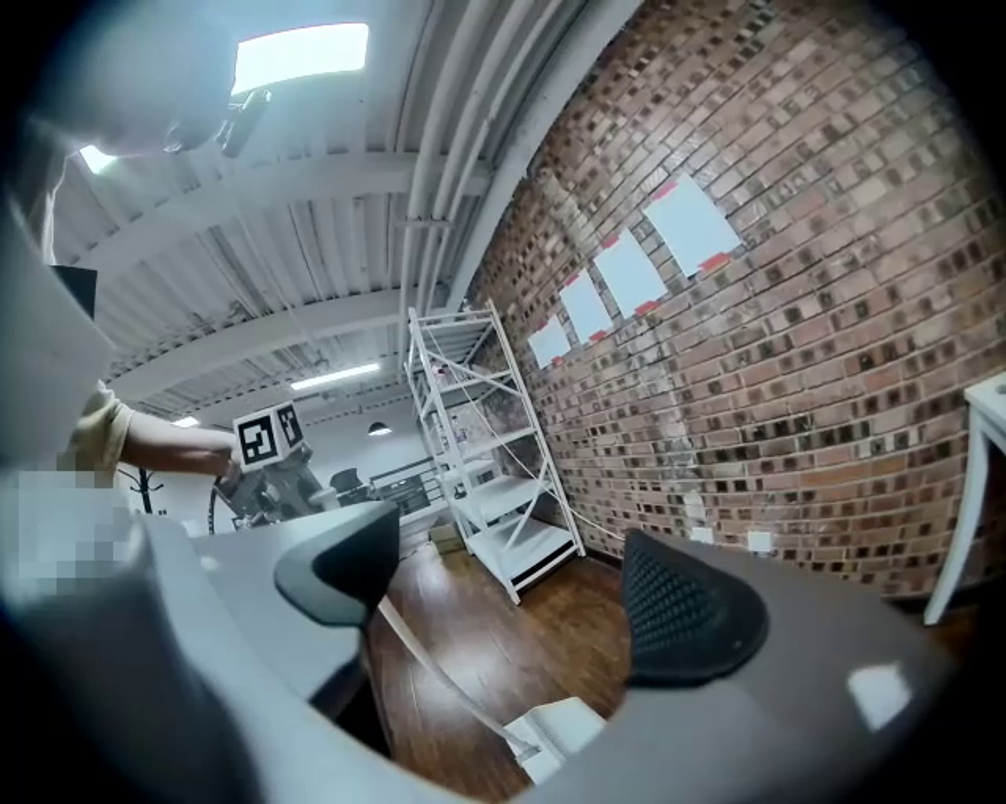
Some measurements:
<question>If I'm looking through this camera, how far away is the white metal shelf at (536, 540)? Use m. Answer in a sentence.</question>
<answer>The white metal shelf at (536, 540) is at a depth of 1.61 meters.</answer>
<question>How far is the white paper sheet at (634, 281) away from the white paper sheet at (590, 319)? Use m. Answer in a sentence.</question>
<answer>The white paper sheet at (634, 281) and the white paper sheet at (590, 319) are 0.27 meters apart.</answer>
